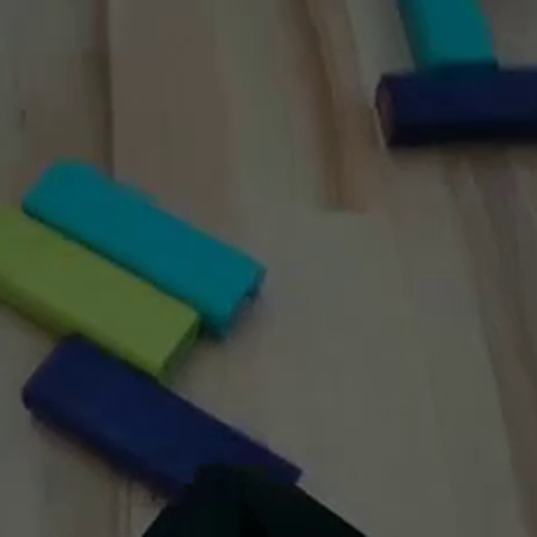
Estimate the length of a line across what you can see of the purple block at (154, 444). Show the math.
True size ≈ 2.5 cm
Opposite edges: (134, 479), (182, 399)
Size in pixels = √((182 - 134)² + (479 - 399)²) = 93 px
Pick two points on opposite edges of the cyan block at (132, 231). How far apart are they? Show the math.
True size ≈ 7.7 cm
Opposite edges: (43, 173), (243, 304)
Size in pixels = √((243 - 43)² + (304 - 173)²) = 239 px
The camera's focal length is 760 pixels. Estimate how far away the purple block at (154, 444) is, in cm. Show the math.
Depth = focal length × true size / size in pixels = 760 × 2.5 / 93 = 20.4 cm
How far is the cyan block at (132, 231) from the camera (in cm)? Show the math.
Depth = focal length × true size / size in pixels = 760 × 7.7 / 239 = 24.5 cm
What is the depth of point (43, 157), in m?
0.264
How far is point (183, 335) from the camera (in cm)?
21.8
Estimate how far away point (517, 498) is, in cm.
21.1
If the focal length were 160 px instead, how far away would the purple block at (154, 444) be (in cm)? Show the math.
Depth = focal length × true size / size in pixels = 160 × 2.5 / 93 = 4.3 cm
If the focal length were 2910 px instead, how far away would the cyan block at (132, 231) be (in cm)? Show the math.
Depth = focal length × true size / size in pixels = 2910 × 7.7 / 239 = 93.8 cm
